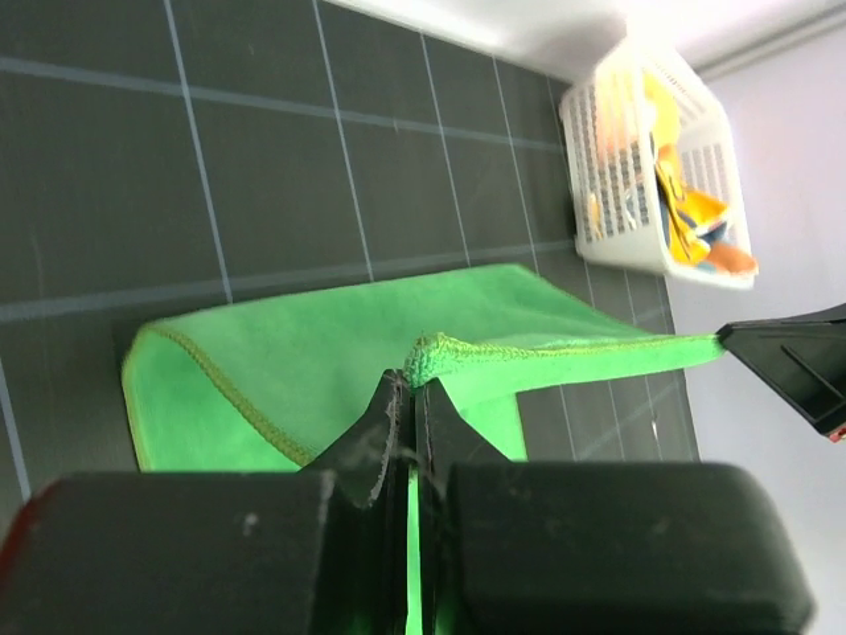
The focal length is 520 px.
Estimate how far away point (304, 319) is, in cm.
29.0
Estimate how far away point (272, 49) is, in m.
0.33
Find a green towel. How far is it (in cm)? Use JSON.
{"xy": [198, 397], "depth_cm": 25.7}
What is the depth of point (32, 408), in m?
0.21
